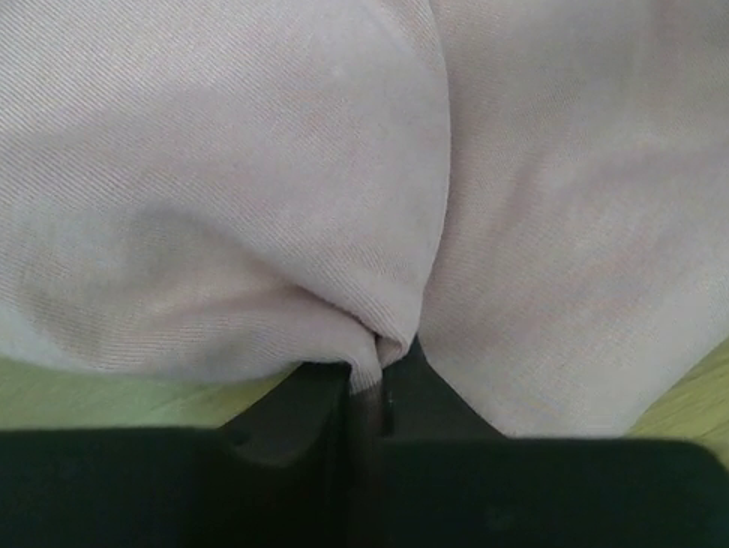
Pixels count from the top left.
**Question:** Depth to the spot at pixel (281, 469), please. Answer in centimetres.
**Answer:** 5.0 centimetres.

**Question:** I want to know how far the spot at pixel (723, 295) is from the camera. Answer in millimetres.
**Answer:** 151 millimetres.

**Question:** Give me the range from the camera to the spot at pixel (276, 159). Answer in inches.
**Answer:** 4.3 inches.

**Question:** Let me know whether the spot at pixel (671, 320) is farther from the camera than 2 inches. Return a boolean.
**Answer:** True

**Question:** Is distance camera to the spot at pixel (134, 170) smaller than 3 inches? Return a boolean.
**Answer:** False

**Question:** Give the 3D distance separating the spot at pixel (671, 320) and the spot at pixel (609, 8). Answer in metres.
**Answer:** 0.081 metres.

